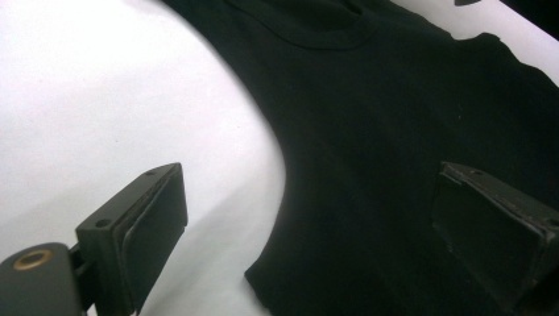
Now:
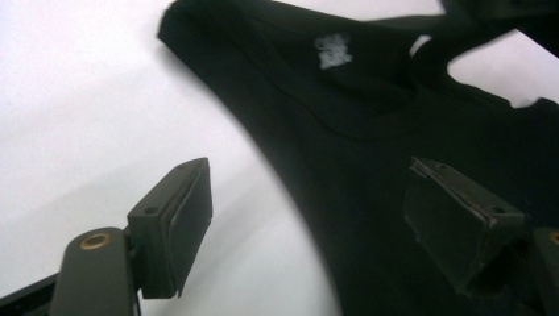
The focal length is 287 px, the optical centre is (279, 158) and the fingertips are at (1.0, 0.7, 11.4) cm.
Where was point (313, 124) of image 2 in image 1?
[267, 33]
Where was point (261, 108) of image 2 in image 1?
[221, 20]
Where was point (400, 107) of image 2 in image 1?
[348, 27]
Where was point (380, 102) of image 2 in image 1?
[330, 21]
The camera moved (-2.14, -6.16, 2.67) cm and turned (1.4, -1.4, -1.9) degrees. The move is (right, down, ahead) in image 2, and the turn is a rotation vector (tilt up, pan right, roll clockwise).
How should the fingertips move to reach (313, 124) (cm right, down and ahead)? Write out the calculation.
Match in image 1: (267, 33)
Lens distortion: small
With the camera's turn undone = (267, 33) rotated by (-1.4, 1.4, 1.9) degrees = (278, 41)
Parallax in y = 41 - 124 = -83 px
Pixels from centre = 41 - 158 = -117 px
Depth = (focal length * move down - pixels from centre * move ahead) / parallax = (287 * (-6.16) - (-117) * 2.67) / (-83) = (-1767.92 - (-312.39)) / (-83) = -1455.53 / (-83) = 17.5 cm
Right of the camera = (x - centre x) * depth / focal length = (313 - 279) * 17.5 / 287 = 2.1 cm
Down from the camera = (y - centre y) * depth / focal length = (124 - 158) * 17.5 / 287 = -2.1 cm
From the fingertips = (right, down, depth) - fingertips = (2.1, -2.1, 17.5) - (1.0, 0.7, 11.4) = (1.1, -2.8, 6.1) cm
Between the fingers? no
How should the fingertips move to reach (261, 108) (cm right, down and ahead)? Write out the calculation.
Match in image 1: (221, 20)
Lens distortion: small
With the camera's turn undone = (221, 20) rotated by (-1.4, 1.4, 1.9) degrees = (233, 27)
Parallax in y = 27 - 108 = -81 px
Pixels from centre = 27 - 158 = -131 px
Depth = (focal length * move down - pixels from centre * move ahead) / parallax = (287 * (-6.16) - (-131) * 2.67) / (-81) = (-1767.92 - (-349.77)) / (-81) = -1418.15 / (-81) = 17.5 cm
Right of the camera = (x - centre x) * depth / focal length = (261 - 279) * 17.5 / 287 = -1.1 cm
Down from the camera = (y - centre y) * depth / focal length = (108 - 158) * 17.5 / 287 = -3.0 cm
From the fingertips = (right, down, depth) - fingertips = (-1.1, -3.0, 17.5) - (1.0, 0.7, 11.4) = (-2.1, -3.7, 6.1) cm
Between the fingers? no
